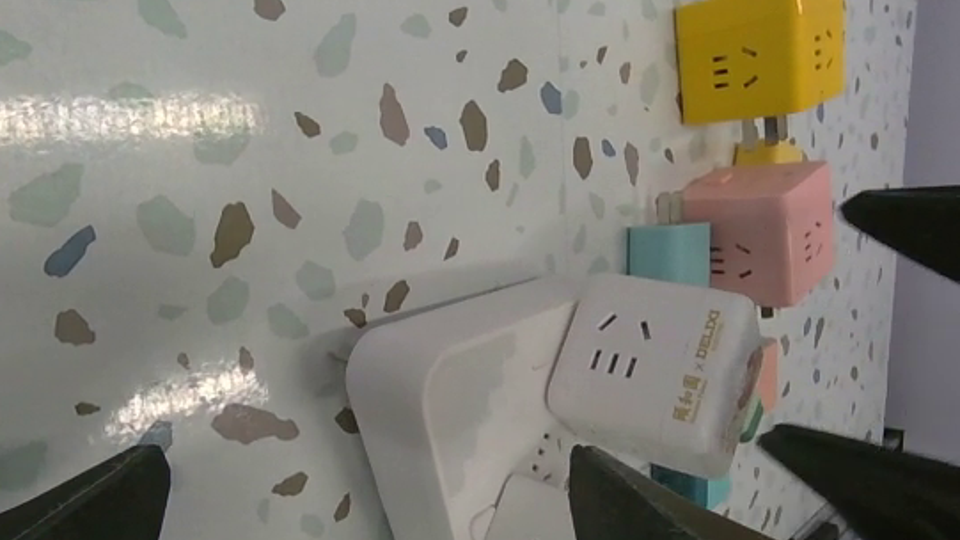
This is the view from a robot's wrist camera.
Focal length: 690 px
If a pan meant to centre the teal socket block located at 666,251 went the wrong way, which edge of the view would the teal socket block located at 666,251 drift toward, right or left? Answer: right
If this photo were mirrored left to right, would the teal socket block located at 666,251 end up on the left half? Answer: yes
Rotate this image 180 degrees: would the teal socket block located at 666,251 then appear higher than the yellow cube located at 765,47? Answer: yes
